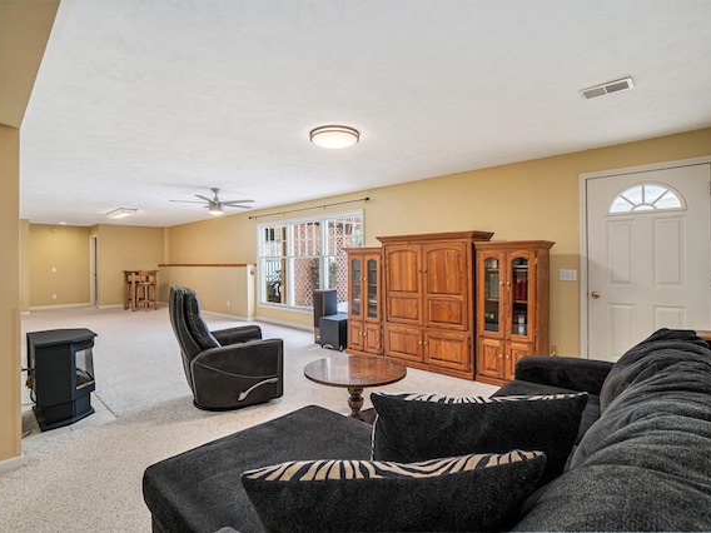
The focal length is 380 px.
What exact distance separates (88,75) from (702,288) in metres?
5.01

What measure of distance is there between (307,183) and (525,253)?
306 cm

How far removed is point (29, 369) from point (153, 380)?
132 centimetres

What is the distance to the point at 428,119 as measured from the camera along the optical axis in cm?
304

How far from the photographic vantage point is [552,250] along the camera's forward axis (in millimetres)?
4183

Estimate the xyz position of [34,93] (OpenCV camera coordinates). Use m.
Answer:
(-2.16, -1.17, 2.48)

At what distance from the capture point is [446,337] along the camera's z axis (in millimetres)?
4390

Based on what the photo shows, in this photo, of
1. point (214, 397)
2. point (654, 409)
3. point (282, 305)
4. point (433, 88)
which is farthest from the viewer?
point (282, 305)

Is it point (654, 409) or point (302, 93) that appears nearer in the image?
point (654, 409)

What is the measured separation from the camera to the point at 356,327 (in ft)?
17.4

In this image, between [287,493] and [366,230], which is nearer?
[287,493]

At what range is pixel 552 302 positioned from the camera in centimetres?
421

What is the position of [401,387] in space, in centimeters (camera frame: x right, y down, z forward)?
(47, 125, 392)

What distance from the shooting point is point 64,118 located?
9.57ft

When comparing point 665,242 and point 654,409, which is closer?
point 654,409

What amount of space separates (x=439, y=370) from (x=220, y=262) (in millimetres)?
6693

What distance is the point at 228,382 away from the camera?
3218mm

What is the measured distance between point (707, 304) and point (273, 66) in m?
4.04

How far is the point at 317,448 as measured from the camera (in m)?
1.61

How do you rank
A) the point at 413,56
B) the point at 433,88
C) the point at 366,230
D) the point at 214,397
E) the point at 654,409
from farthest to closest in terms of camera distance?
1. the point at 366,230
2. the point at 214,397
3. the point at 433,88
4. the point at 413,56
5. the point at 654,409

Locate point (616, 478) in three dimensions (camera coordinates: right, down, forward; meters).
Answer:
(0.42, 0.34, 0.62)

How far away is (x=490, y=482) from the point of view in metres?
0.70

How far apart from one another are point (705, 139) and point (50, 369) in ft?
19.1
